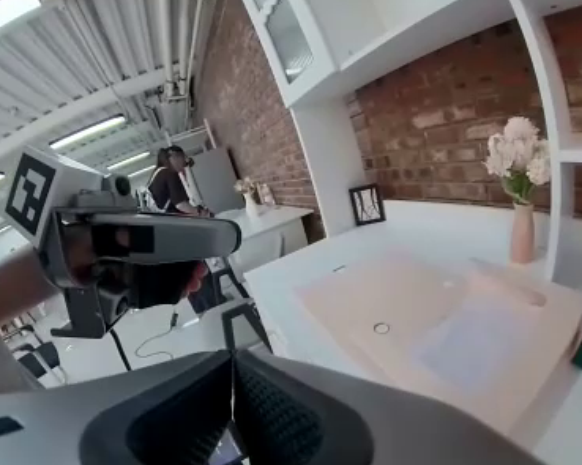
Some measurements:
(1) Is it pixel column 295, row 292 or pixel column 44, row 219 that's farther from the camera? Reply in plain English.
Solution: I'd go with pixel column 295, row 292.
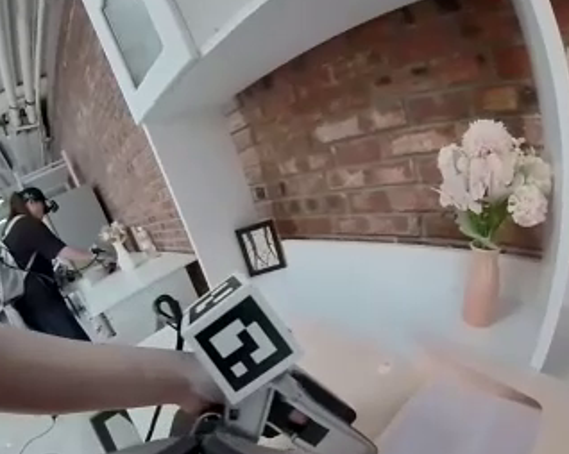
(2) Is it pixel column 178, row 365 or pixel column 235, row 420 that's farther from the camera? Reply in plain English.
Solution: I'd go with pixel column 178, row 365.
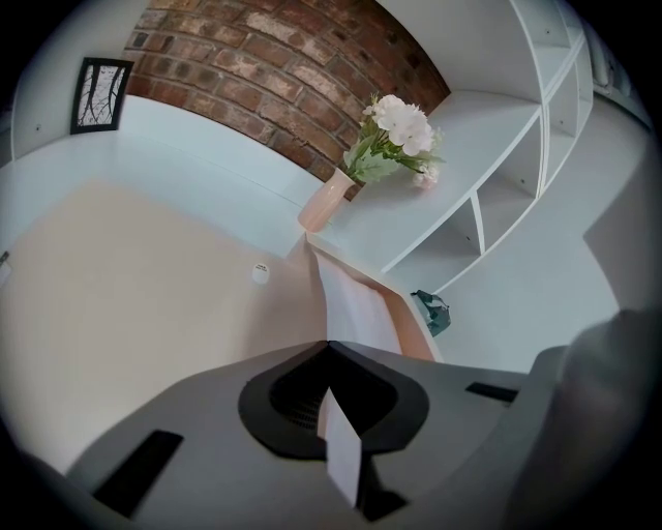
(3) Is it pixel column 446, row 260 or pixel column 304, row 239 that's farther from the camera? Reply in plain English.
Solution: I'd go with pixel column 446, row 260.
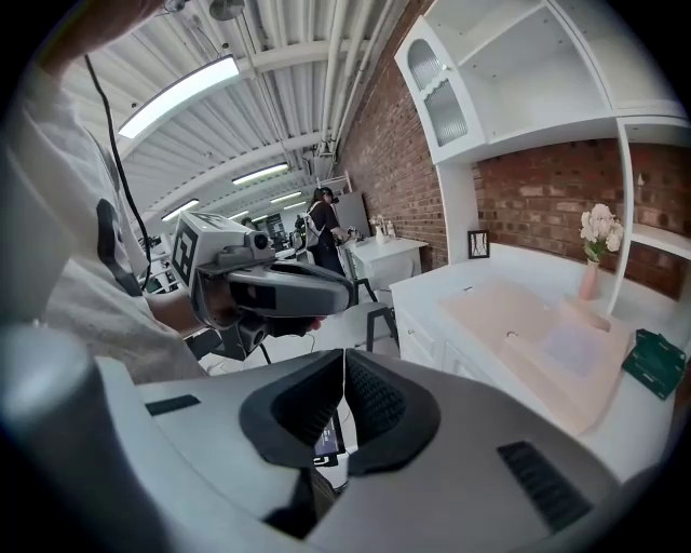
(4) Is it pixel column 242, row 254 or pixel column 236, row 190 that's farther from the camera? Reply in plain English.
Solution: I'd go with pixel column 236, row 190.
